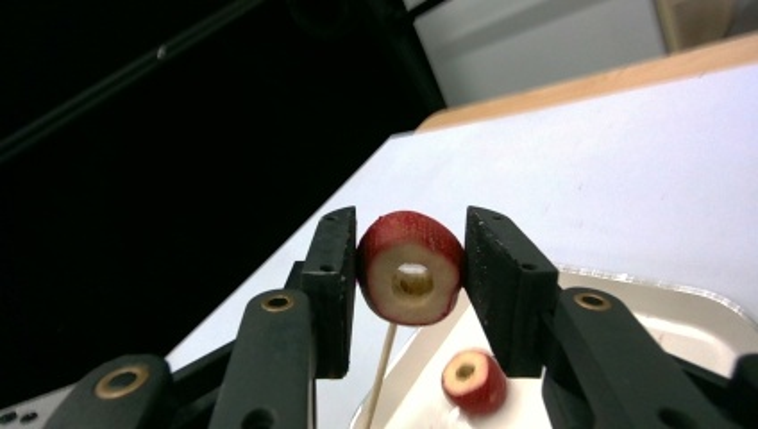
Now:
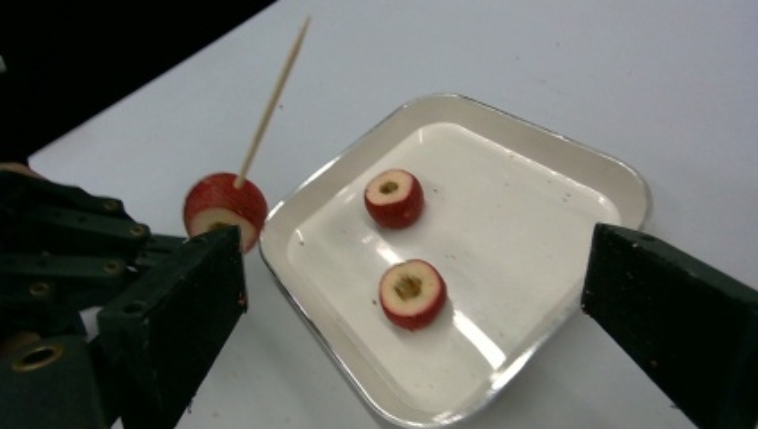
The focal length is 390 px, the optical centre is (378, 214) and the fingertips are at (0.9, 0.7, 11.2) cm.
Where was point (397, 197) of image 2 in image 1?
[476, 383]
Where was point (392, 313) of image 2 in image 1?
out of view
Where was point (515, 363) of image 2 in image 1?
out of view
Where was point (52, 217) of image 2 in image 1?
out of view
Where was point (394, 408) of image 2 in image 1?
out of view
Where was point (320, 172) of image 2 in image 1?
[399, 357]
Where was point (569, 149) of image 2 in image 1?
[639, 289]
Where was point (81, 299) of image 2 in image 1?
out of view
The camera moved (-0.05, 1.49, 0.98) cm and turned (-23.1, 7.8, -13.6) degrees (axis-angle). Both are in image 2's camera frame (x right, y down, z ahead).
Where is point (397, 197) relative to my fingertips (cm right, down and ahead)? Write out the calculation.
In image 1: (476, 383)
Lens distortion: small
With the camera's turn undone = (476, 383) rotated by (23.1, -7.8, 13.6) degrees = (395, 226)
Disparity in y = 226 - 197 = 29 px
Pixels from centre = 226 - 214 = 12 px
Depth = (focal length * move down - pixels from centre * move ahead) / disparity = (390 * 1.49 - 12 * 0.98) / 29 = (581.1 - 11.76) / 29 = 569.34 / 29 = 19.6 cm
Right of the camera = (x - centre x) * depth / focal length = (397 - 378) * 19.6 / 390 = 1.0 cm
Down from the camera = (y - centre y) * depth / focal length = (197 - 214) * 19.6 / 390 = -0.9 cm
Offset = (right, down, depth) - fingertips = (1.0, -0.9, 19.6) - (0.9, 0.7, 11.2) = (0.1, -1.6, 8.4) cm
Between the fingers? no
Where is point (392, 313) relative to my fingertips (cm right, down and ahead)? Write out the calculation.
In image 1: out of view, so can't triangulate
Depth by eye ≈ 16.1 cm
Right of the camera = (x - centre x) * depth / focal length = (392 - 378) * 16.1 / 390 = 0.6 cm
Down from the camera = (y - centre y) * depth / focal length = (313 - 214) * 16.1 / 390 = 4.1 cm
Offset = (right, down, depth) - fingertips = (0.6, 4.1, 16.1) - (0.9, 0.7, 11.2) = (-0.3, 3.4, 4.9) cm
Between the fingers? no
